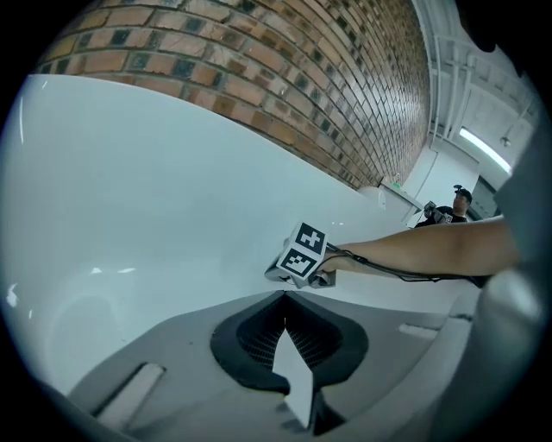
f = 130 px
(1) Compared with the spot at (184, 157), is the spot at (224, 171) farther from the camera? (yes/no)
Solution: yes
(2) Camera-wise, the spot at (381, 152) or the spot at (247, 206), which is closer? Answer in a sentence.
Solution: It looks like the spot at (247, 206) is nearer.
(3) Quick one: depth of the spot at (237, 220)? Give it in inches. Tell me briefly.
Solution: Around 15.8 inches.
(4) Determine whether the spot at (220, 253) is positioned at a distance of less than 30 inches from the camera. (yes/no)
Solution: yes
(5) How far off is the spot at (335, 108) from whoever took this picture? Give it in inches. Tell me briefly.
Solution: Looks like 15.4 inches.
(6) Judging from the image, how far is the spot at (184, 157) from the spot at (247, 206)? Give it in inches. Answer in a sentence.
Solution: That's roughly 8.7 inches.
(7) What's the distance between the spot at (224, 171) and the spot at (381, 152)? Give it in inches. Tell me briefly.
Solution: Best guess: 44.1 inches.
